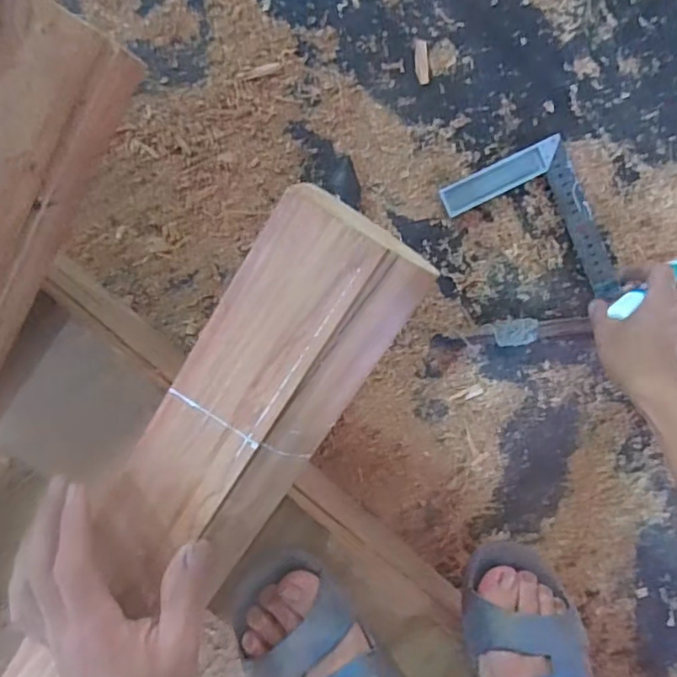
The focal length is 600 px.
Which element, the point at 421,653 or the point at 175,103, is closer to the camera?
the point at 421,653

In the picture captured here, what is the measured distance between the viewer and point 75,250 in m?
0.618

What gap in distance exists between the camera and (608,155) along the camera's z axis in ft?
2.048

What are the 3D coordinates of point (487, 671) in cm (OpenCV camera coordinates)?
(11.7, 26.1, 46.8)

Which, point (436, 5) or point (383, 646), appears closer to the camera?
point (383, 646)

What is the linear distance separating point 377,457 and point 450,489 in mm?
90

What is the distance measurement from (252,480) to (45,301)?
0.731 ft

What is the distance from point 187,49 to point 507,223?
14.65 inches

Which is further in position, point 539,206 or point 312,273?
point 539,206

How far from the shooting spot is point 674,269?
0.590 metres

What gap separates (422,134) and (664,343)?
1.007ft

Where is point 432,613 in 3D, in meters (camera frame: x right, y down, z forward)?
(0.078, 0.229, 0.498)

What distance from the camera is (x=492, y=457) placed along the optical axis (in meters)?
0.661

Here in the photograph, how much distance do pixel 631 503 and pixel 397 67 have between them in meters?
0.533

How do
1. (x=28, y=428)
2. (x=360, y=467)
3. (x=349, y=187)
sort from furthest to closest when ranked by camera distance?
(x=360, y=467) → (x=349, y=187) → (x=28, y=428)

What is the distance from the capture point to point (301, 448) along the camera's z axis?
14.58 inches

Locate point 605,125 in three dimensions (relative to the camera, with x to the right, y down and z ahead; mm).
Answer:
(277, -221, 620)

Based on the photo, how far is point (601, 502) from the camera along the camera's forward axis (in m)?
0.666

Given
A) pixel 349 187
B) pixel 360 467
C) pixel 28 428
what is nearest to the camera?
pixel 28 428

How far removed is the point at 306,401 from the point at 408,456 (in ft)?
1.085

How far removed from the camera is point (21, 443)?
1.598 ft

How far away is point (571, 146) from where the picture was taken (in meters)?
0.622

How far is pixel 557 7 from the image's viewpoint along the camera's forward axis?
60.2cm
